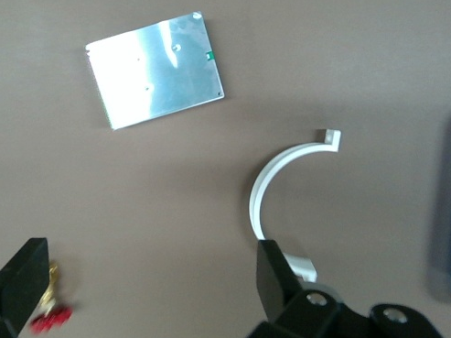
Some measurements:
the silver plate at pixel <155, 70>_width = 13.0 centimeters
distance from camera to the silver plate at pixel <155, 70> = 39.2 centimeters
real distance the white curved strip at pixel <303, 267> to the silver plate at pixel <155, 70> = 30.3 centimeters
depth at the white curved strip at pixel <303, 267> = 44.1 centimeters
